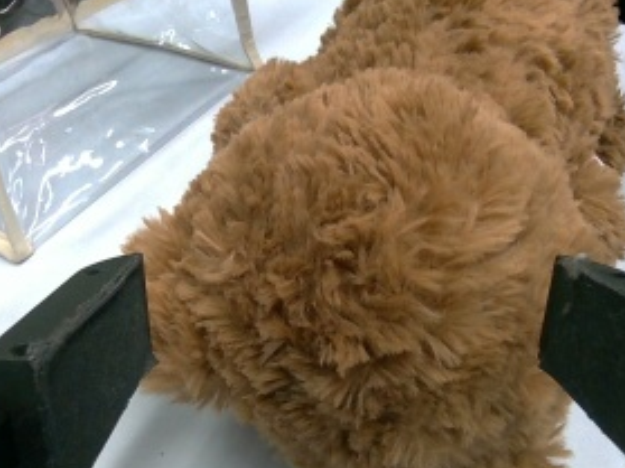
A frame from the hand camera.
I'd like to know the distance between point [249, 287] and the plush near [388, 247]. 30 mm.
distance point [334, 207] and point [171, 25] 427 mm.
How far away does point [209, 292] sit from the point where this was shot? 117 mm.
